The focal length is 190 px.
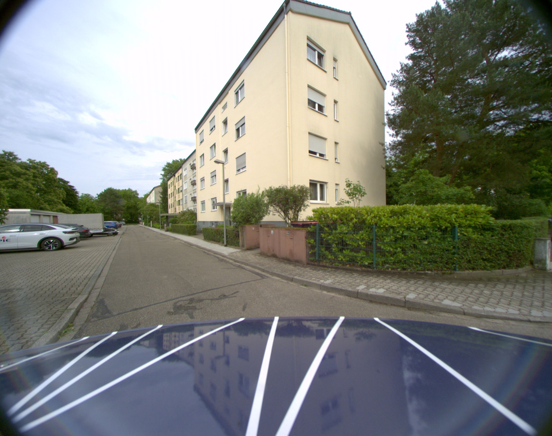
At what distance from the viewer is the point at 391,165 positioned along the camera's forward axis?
39.7ft

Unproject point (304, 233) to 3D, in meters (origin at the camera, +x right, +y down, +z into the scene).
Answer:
(0.90, 0.43, 6.35)

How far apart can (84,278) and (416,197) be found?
1304 cm

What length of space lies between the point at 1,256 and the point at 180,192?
33.9 metres

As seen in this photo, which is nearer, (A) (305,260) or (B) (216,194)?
(A) (305,260)

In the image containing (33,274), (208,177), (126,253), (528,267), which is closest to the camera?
(528,267)

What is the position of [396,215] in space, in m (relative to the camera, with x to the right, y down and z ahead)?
(3.01, -0.11, 4.88)

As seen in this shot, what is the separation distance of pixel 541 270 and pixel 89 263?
1446cm

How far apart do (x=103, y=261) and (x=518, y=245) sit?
43.6ft

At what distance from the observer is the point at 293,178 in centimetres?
1041

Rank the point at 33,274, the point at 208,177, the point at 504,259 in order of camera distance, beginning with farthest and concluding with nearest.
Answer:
the point at 208,177 → the point at 33,274 → the point at 504,259

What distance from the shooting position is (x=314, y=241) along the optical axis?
227 inches

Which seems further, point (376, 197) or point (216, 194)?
point (216, 194)

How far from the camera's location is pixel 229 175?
17116mm

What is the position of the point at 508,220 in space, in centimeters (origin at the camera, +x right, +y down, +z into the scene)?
(1348, 3, 1128)

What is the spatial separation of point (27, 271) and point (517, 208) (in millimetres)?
23161

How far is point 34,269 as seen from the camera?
7.33 metres

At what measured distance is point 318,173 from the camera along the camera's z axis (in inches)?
456

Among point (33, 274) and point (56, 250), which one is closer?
point (33, 274)

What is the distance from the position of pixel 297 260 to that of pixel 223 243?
19.5 feet

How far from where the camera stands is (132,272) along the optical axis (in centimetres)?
635

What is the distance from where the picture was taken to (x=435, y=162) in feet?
36.4

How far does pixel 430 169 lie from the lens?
431 inches
